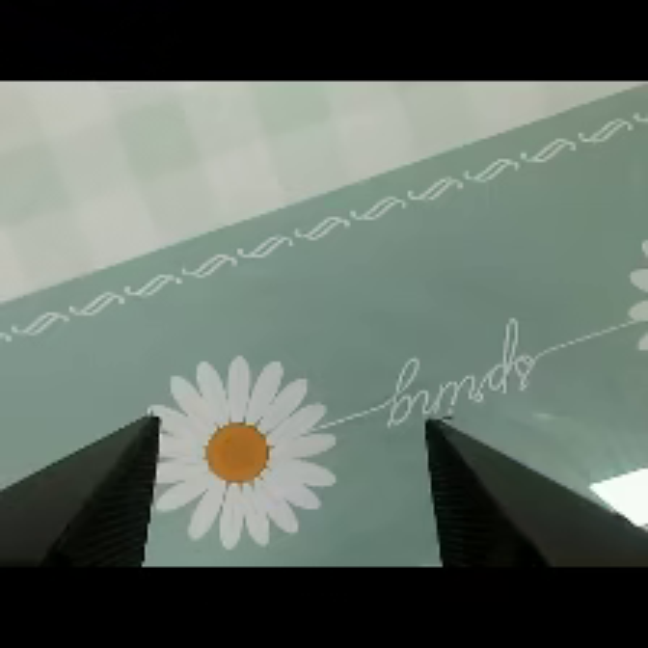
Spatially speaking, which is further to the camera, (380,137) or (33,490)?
(380,137)

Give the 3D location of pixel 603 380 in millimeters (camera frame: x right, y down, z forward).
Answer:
(189, 28, 435)

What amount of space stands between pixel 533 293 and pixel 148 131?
9.73 inches

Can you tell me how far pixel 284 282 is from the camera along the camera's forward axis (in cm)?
41.3

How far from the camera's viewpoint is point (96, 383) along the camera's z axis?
416 millimetres

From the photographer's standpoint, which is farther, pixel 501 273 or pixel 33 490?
pixel 501 273

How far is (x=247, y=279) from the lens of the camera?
1.350 feet

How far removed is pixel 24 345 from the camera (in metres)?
0.41

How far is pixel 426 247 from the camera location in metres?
0.41

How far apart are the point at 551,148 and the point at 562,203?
0.03 m

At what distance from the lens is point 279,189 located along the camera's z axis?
1.327ft

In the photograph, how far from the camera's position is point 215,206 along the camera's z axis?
1.325 ft

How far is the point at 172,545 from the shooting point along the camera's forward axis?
43.5cm

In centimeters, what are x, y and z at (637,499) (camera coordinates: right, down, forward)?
(21.8, 10.6, 45.0)

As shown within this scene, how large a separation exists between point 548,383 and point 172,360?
9.16 inches

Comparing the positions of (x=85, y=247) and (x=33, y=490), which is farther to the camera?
(x=85, y=247)

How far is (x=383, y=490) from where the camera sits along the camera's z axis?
438 mm

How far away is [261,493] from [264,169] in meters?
0.20

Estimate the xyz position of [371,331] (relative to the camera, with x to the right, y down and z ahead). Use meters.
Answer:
(0.042, -0.002, 0.421)

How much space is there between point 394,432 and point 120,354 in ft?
0.57

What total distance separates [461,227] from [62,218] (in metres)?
0.23
